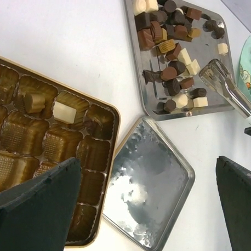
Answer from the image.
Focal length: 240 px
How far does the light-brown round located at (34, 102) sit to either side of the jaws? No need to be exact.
Looks like 13 cm left.
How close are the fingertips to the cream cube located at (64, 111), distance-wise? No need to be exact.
About 19 cm from the cream cube located at (64, 111).
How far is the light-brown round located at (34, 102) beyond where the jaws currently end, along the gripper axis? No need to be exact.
Looks like 12 cm.
